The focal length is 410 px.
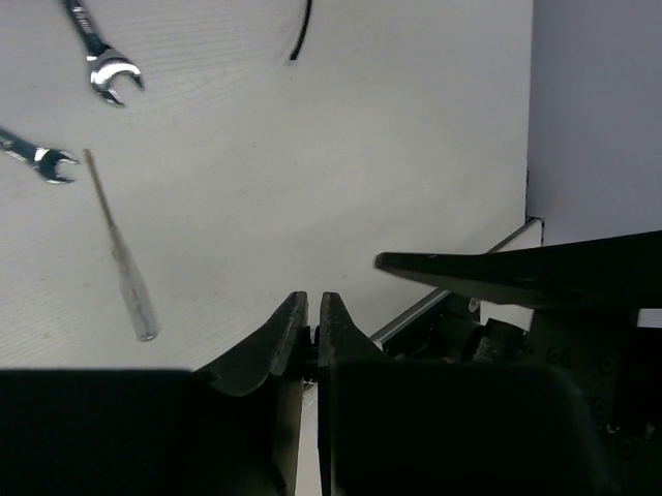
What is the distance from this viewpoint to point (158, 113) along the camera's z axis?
0.265 meters

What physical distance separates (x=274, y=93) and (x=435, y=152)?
0.218m

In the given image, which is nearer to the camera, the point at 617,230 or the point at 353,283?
the point at 353,283

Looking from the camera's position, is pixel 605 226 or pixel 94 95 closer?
pixel 94 95

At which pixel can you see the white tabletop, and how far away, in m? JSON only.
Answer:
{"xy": [340, 154], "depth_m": 0.371}

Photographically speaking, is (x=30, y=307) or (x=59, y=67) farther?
(x=30, y=307)

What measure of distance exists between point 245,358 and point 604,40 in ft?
2.089

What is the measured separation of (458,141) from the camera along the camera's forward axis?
18.85 inches

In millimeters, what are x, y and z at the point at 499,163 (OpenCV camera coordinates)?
(234, -123, 547)

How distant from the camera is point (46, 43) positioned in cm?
22.0

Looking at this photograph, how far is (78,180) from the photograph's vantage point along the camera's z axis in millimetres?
246

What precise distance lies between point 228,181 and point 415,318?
0.299 m

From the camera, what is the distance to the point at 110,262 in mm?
270

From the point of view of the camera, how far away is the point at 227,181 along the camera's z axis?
30.8 centimetres

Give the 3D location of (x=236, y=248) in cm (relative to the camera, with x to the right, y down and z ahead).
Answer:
(-7.3, -0.5, 32.8)

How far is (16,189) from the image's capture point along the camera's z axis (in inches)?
8.98

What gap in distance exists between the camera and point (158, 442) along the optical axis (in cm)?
3.8

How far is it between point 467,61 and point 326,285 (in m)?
0.298
